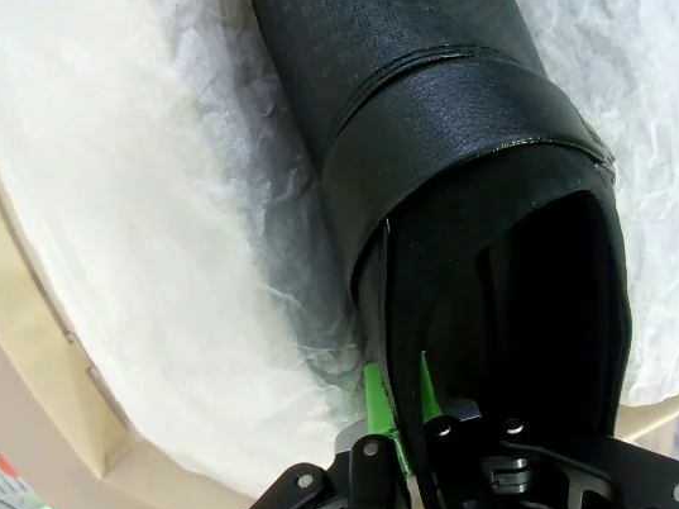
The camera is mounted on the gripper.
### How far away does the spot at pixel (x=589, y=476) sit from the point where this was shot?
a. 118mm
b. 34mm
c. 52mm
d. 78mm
d.

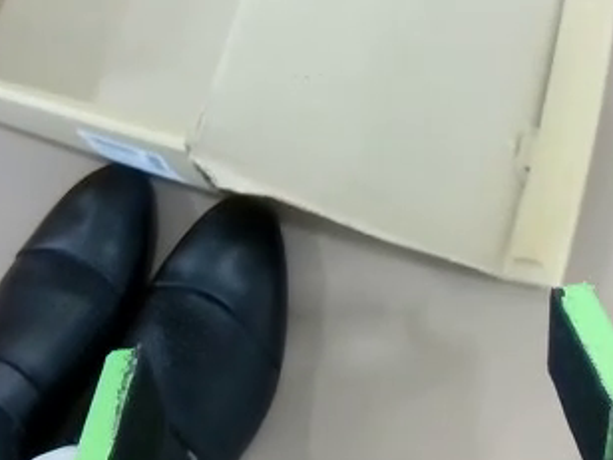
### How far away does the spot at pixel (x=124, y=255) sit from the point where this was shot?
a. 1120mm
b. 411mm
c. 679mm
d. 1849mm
b.

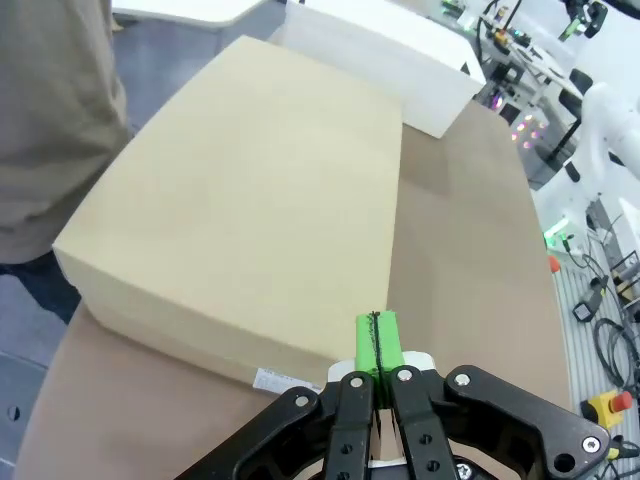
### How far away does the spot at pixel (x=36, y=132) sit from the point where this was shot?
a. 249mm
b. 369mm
a.

